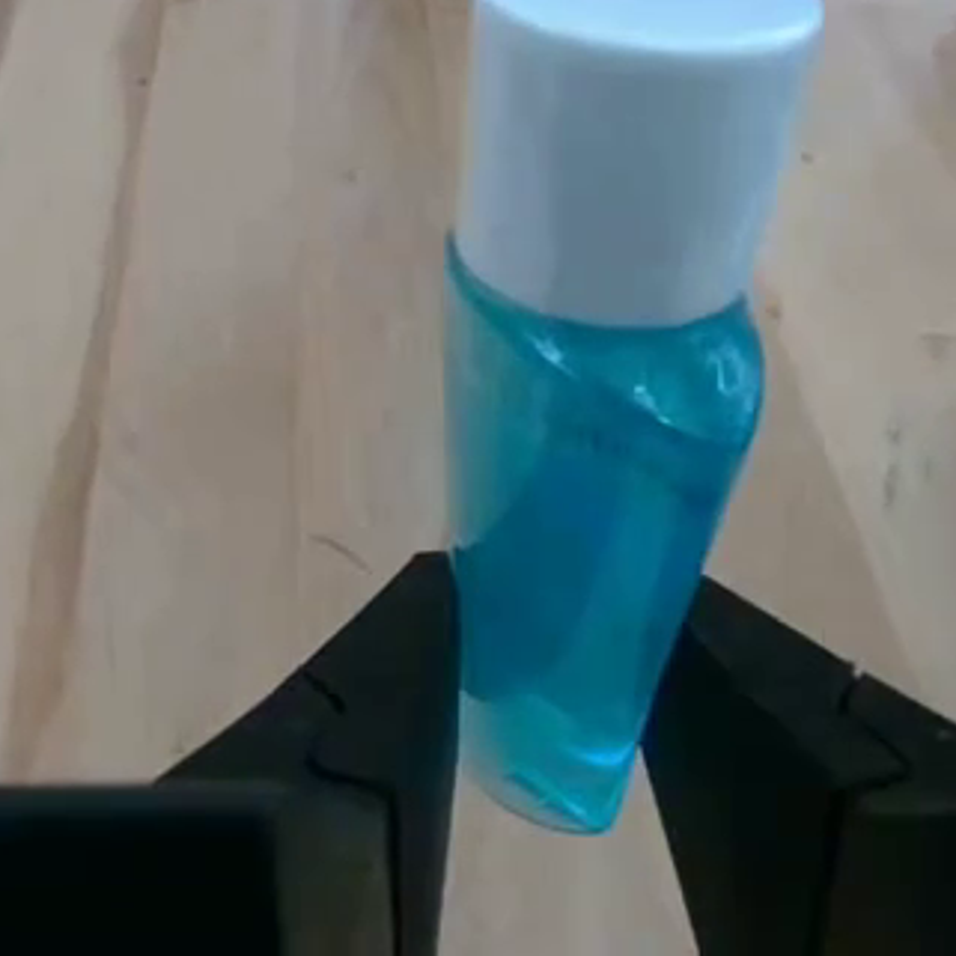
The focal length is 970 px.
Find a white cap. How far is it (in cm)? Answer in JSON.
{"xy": [644, 31], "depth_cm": 5.5}
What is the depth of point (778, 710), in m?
0.068
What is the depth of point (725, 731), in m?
0.076
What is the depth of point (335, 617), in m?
0.208
